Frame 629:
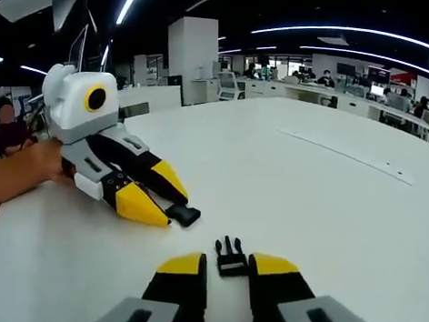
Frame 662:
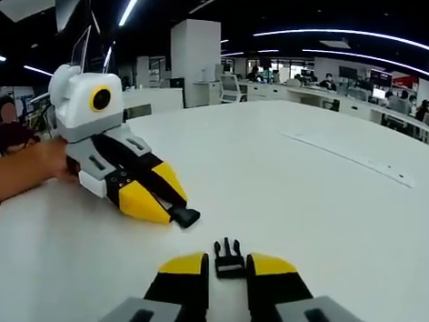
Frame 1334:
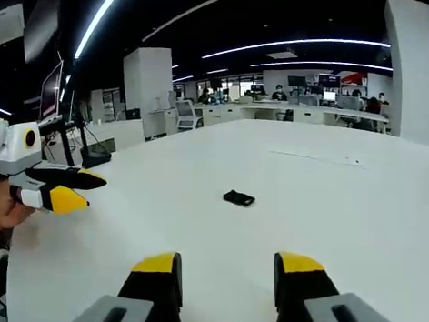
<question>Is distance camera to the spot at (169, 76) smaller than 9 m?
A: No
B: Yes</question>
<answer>B: Yes</answer>
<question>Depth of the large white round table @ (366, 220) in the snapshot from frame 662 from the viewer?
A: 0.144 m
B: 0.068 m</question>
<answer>A: 0.144 m</answer>
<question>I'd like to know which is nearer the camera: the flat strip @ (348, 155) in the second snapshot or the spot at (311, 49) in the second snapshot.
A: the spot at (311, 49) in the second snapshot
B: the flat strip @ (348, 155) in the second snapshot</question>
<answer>B: the flat strip @ (348, 155) in the second snapshot</answer>
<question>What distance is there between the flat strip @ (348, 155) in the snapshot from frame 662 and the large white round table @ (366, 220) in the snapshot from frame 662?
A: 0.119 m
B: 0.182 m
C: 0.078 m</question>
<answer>B: 0.182 m</answer>
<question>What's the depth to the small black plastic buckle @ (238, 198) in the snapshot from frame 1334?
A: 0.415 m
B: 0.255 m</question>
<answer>B: 0.255 m</answer>
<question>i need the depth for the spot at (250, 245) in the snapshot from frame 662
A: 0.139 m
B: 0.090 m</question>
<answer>A: 0.139 m</answer>
